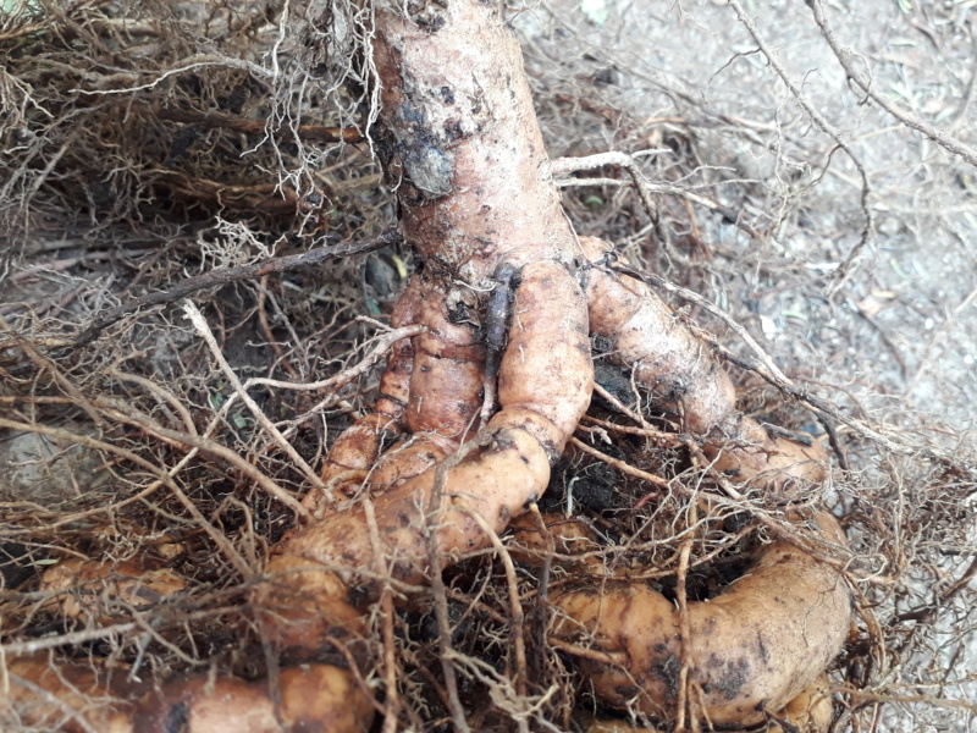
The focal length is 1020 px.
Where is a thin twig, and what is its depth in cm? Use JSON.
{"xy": [235, 276], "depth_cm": 38.1}
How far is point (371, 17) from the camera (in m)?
0.342
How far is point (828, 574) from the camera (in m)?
0.373
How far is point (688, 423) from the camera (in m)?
0.414
